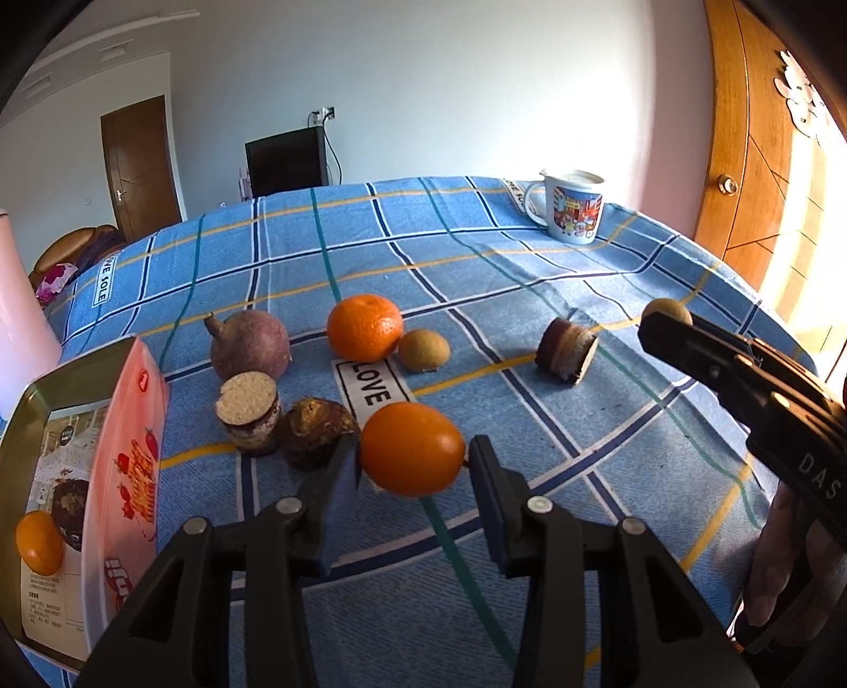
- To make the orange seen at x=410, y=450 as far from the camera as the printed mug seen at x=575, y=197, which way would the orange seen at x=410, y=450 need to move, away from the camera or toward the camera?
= away from the camera
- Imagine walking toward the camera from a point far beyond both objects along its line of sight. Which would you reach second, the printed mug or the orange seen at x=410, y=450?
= the orange
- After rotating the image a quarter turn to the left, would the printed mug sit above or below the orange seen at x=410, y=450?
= above
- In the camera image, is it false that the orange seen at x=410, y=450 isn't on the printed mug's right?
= no
